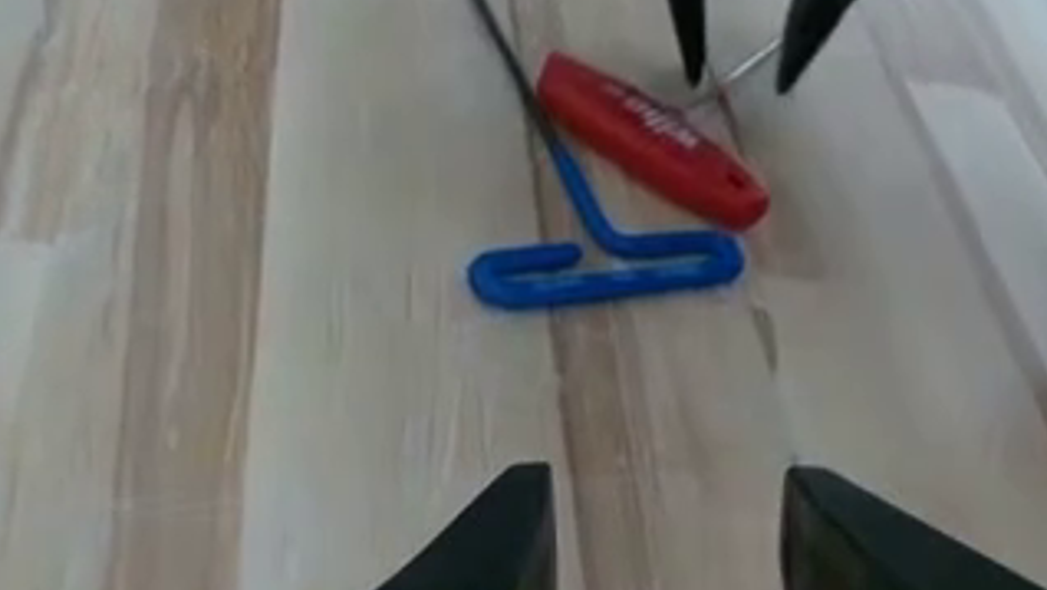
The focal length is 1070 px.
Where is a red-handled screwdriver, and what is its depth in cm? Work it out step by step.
Pixel: (620, 120)
Opposite edges: (545, 67), (758, 216)
Size in the image = √((758 - 545)² + (216 - 67)²) = 260 px
Actual size ≈ 7.7 cm
Depth = focal length × actual size / size in the image = 1070 × 7.7 / 260 = 31.7 cm
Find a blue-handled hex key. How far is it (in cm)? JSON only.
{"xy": [528, 278], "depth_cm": 26.9}
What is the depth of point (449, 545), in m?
0.083
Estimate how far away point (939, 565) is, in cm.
8.0
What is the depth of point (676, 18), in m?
0.325
